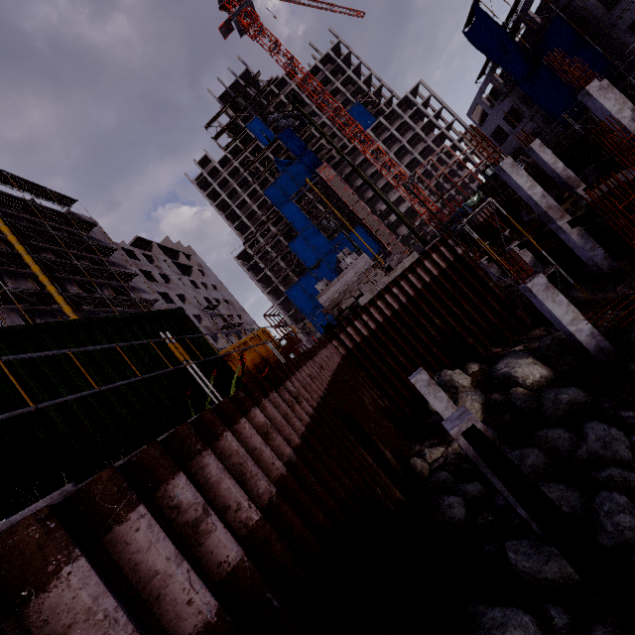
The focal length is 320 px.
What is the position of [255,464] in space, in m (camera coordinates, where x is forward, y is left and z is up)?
(3.72, 0.73, -1.73)

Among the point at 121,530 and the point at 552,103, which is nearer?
the point at 121,530

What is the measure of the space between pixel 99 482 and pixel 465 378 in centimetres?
1362

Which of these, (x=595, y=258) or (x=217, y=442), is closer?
(x=217, y=442)

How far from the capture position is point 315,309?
7500 cm

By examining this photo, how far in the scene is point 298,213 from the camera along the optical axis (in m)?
75.4

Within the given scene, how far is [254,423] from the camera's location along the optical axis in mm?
4574

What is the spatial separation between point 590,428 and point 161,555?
1009cm

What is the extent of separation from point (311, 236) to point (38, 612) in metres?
76.3

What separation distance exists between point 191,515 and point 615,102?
22.3 meters

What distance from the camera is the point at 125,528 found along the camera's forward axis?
215 centimetres

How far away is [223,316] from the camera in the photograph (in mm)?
56094

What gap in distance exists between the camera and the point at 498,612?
16.9ft

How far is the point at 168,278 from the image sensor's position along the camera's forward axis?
49312 mm

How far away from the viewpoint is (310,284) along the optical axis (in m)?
75.1

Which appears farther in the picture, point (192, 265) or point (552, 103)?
point (192, 265)

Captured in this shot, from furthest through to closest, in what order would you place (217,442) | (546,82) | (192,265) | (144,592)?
1. (192,265)
2. (546,82)
3. (217,442)
4. (144,592)

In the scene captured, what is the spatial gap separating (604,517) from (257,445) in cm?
738

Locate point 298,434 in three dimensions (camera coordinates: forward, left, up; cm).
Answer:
(550, 34, -202)

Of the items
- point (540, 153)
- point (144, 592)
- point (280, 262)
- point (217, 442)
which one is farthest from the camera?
point (280, 262)

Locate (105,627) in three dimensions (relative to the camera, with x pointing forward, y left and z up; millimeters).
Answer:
(1673, 1116, -1634)

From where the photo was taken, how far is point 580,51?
89.2ft

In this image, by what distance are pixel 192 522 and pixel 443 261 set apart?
15.4 meters
